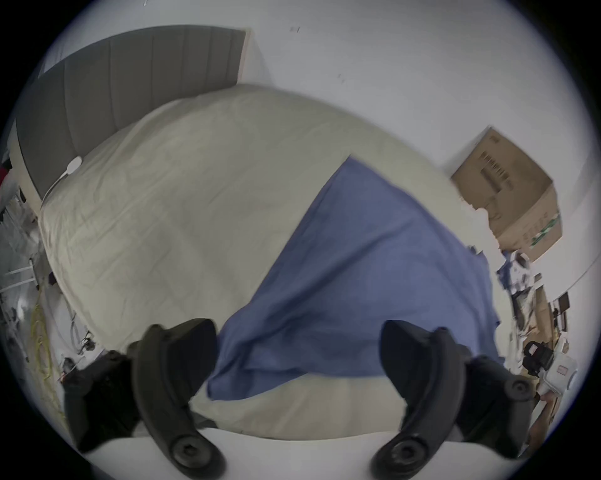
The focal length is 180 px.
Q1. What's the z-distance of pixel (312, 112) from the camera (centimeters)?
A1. 59.6 cm.

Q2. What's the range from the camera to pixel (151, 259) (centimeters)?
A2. 16.2 cm.

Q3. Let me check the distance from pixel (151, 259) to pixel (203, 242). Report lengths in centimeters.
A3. 7.0 cm.

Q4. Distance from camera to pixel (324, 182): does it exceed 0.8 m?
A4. No.

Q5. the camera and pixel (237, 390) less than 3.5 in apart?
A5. No.

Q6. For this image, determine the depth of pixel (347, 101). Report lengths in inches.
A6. 30.6 in.

